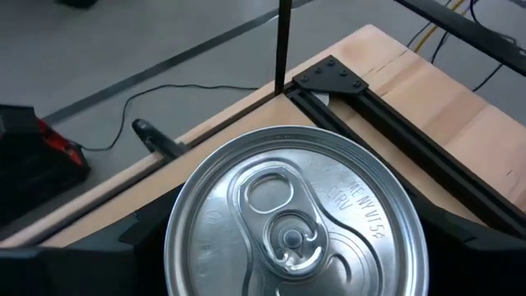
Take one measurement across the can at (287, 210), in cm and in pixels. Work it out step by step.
Physical span ≈ 6.8 cm
Edge pixels: (173, 210), (415, 210)
Apparent span = 415 − 173 = 242 px
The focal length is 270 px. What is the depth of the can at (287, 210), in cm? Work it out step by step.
Distance = focal length × physical span ÷ apparent span = 270 × 6.8 ÷ 242 = 7.6 cm
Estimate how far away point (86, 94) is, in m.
1.451
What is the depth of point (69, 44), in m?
1.654
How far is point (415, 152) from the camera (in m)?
0.271
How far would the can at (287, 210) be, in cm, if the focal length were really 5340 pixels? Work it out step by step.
Distance = focal length × physical span ÷ apparent span = 5340 × 6.8 ÷ 242 = 150.0 cm
